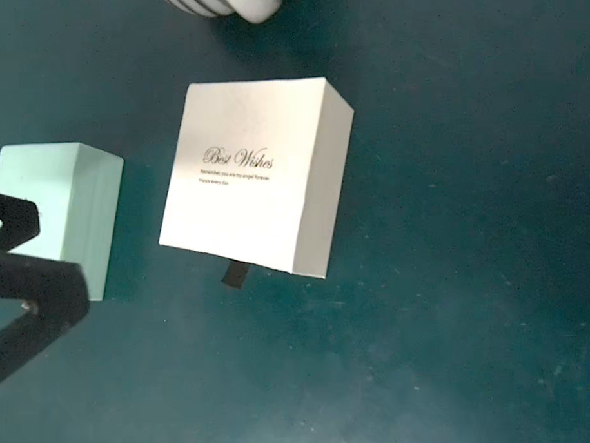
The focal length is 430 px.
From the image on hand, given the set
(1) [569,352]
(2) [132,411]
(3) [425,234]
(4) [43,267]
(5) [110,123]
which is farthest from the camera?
(5) [110,123]

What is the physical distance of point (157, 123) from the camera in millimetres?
288

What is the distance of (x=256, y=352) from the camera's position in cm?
22.6

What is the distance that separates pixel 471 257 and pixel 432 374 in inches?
1.93

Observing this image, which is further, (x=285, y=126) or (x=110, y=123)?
(x=110, y=123)

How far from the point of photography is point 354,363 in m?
0.204

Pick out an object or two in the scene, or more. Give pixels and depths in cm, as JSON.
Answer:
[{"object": "cream drawer box", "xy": [256, 179], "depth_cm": 19.7}]

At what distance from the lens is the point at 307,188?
189 millimetres

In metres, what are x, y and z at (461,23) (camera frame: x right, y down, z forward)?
(0.074, -0.083, 0.214)

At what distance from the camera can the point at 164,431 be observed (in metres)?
0.242

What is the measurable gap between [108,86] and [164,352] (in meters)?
0.190

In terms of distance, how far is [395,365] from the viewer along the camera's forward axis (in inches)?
7.74

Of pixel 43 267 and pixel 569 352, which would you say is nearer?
pixel 43 267

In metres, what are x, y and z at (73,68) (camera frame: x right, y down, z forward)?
(-0.181, -0.115, 0.341)

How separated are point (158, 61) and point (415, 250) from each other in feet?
0.695

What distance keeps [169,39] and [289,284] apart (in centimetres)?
18.3

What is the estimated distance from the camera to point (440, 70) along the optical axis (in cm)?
21.3

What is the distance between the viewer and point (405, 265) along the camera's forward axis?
0.666 ft
